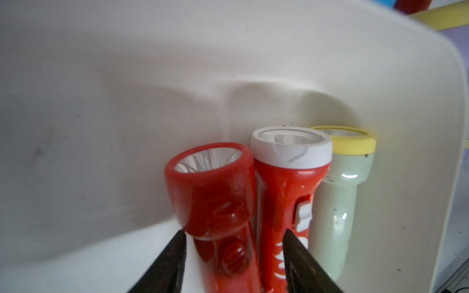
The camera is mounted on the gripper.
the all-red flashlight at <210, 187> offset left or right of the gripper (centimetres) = 1.0 to the left
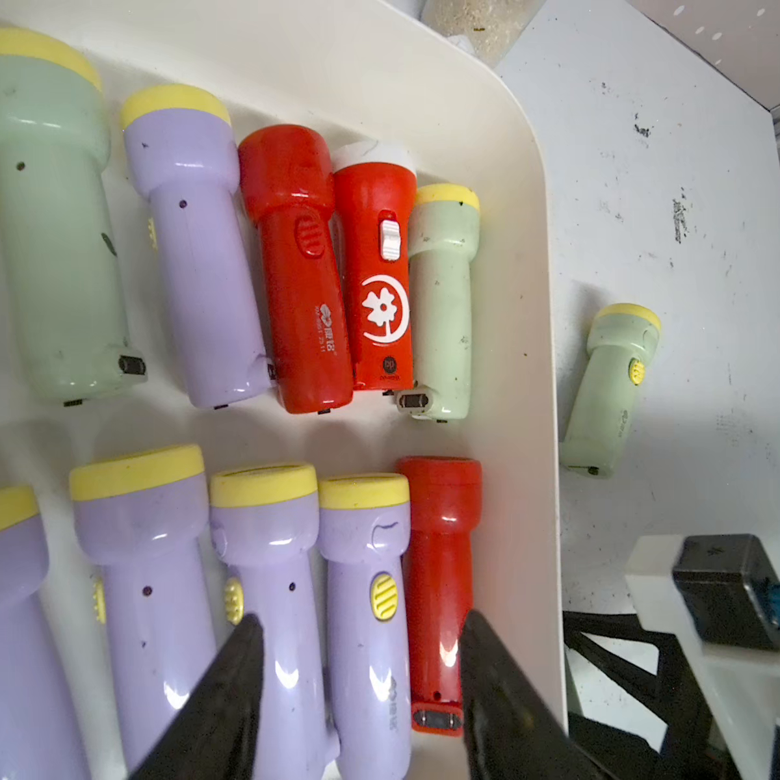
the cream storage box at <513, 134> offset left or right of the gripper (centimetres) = 8.2 to the right
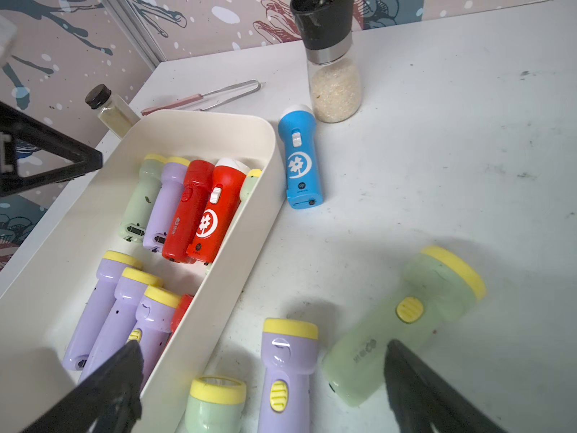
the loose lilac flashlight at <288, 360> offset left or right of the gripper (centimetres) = 1.7 to the right
